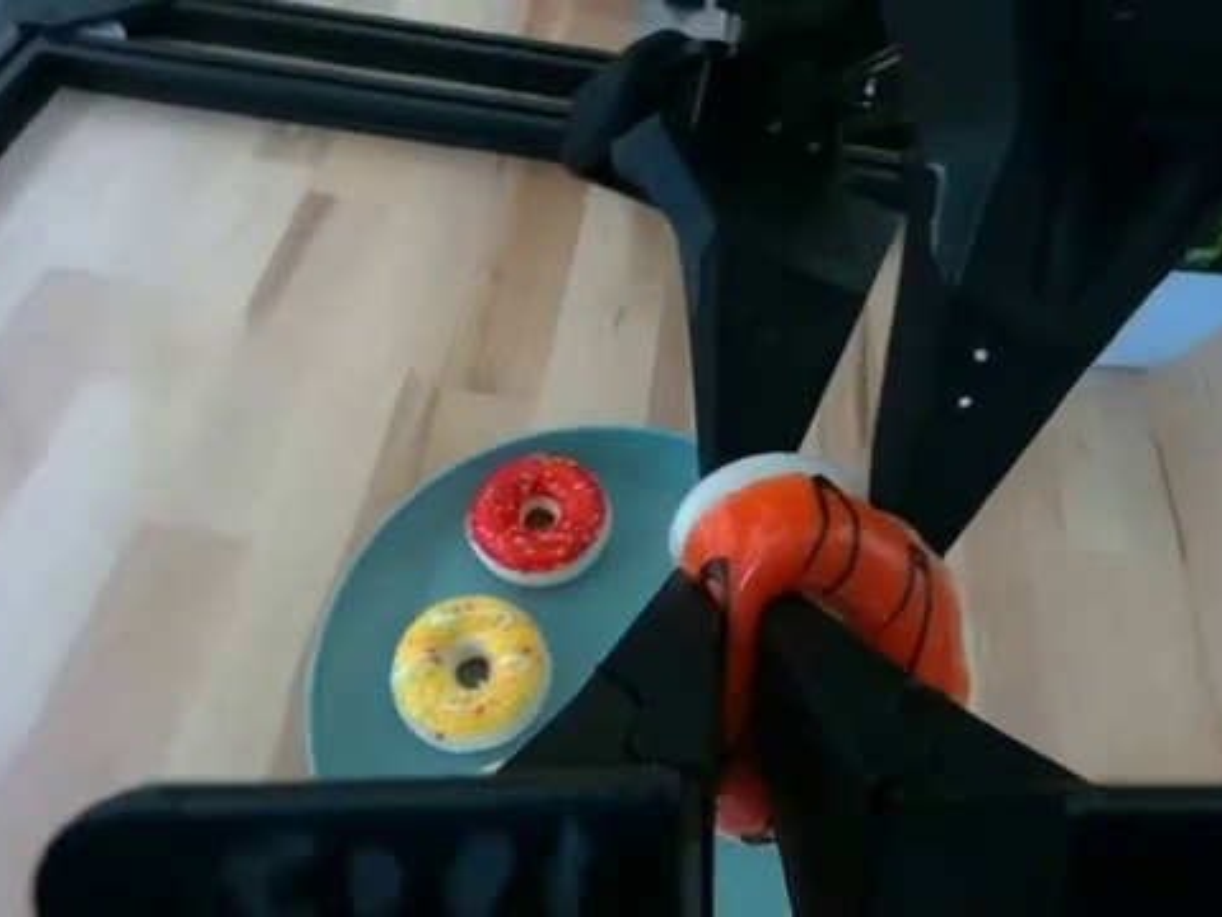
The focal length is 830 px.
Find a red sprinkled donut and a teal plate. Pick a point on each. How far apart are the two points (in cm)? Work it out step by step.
Red sprinkled donut: at (538, 518), depth ≈ 29.9 cm
Teal plate: at (418, 569), depth ≈ 28.6 cm
Difference across the image ≈ 4.3 cm
Depth difference = 29.9 - 28.6 = 1.3 cm
Distance = sqrt(difference across the image^2 + depth difference^2) = sqrt(4.3^2 + 1.3^2) = 4.5 cm
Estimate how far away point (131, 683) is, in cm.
26.3
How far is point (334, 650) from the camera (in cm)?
26.0
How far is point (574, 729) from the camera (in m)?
0.065
